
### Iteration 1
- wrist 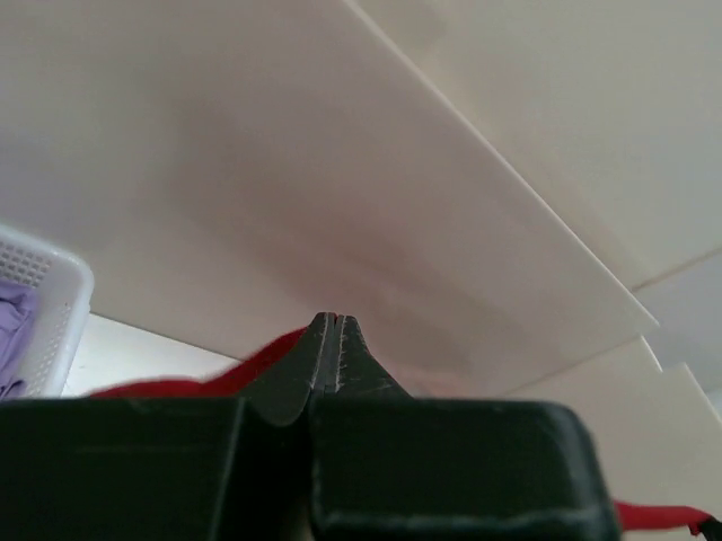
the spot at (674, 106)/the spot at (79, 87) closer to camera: the spot at (79, 87)
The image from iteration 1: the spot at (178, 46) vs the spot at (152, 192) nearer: the spot at (178, 46)

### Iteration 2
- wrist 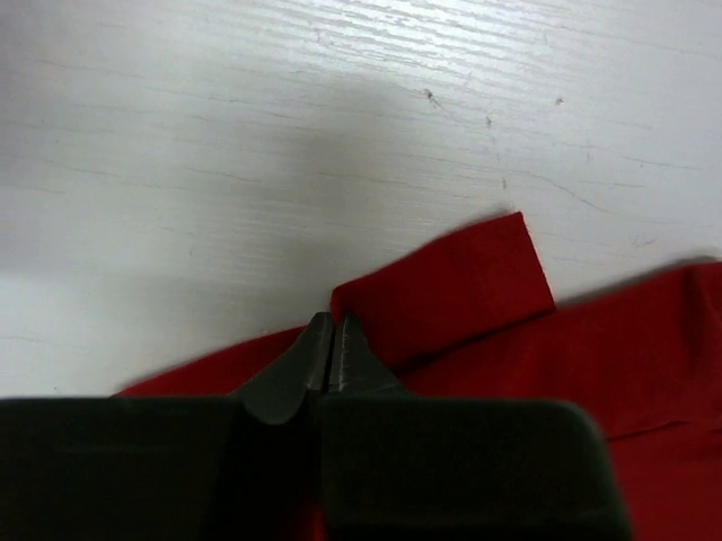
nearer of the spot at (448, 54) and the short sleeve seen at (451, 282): the spot at (448, 54)

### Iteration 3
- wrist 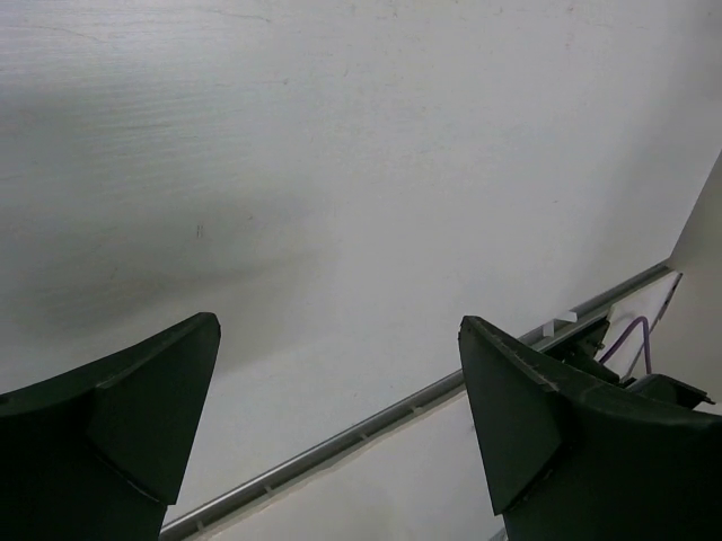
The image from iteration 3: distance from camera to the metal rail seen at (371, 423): 37.5 centimetres
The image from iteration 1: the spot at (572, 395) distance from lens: 94.7 centimetres
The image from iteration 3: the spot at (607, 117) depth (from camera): 35.8 centimetres
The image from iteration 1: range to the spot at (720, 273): 78.0 centimetres
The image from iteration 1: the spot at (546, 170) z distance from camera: 54.7 centimetres
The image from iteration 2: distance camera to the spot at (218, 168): 13.1 centimetres
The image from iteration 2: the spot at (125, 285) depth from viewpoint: 14.7 centimetres
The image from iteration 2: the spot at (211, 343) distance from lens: 15.5 centimetres
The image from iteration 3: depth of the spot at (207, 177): 19.3 centimetres
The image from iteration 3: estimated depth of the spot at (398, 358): 34.9 centimetres
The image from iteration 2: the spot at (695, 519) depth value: 18.0 centimetres
